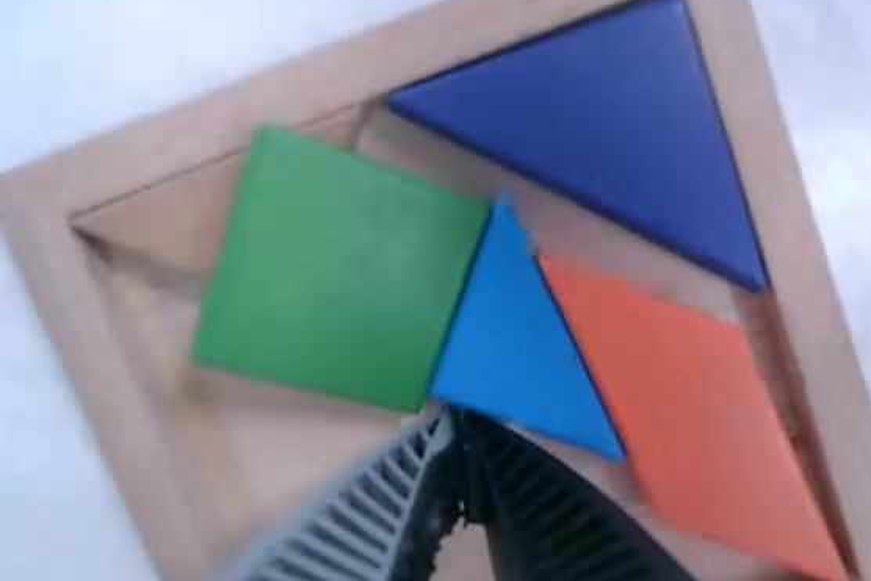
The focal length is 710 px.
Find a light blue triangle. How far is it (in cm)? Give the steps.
Location: (517, 343)
Opposite edges: (429, 389), (566, 326)
Apparent size = sqrt((566 - 429)^2 + (389 - 326)^2) = 151 px
True size: about 2.4 cm
Depth = focal length * true size / apparent size = 710 * 2.4 / 151 = 11.3 cm
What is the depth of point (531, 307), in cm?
11.4
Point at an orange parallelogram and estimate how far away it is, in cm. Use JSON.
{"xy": [697, 417], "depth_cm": 11.6}
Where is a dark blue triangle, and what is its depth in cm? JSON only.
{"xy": [603, 108], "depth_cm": 10.9}
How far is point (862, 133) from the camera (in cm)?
12.1
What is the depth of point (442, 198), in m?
0.111
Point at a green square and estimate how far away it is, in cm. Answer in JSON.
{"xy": [337, 273], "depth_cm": 11.1}
